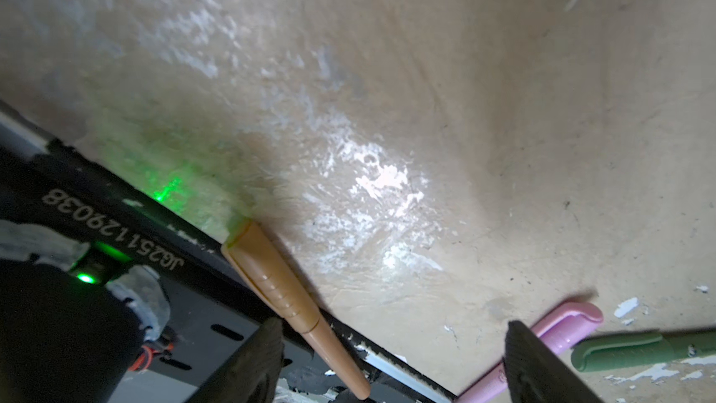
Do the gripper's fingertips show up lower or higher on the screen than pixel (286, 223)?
In the frame, the gripper's fingertips appear lower than pixel (286, 223).
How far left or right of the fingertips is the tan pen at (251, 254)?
5.1 cm left, approximately.
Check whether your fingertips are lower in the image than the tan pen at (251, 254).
Yes.
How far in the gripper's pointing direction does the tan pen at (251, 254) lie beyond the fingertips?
Estimated 1.9 cm.
